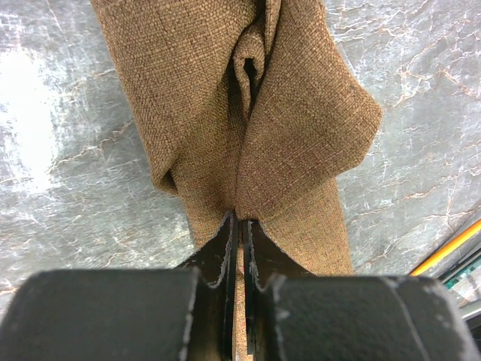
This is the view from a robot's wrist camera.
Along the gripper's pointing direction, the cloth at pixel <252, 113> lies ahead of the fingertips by 2.2 cm.
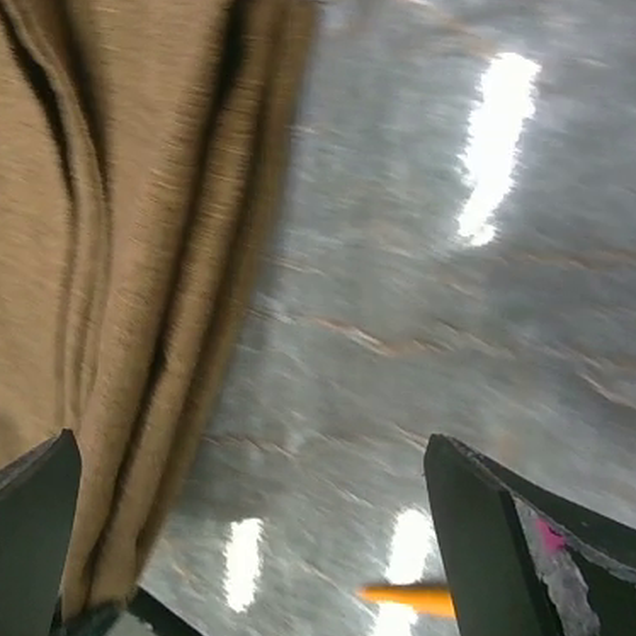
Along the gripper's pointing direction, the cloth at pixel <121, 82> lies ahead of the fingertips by 11.8 cm.
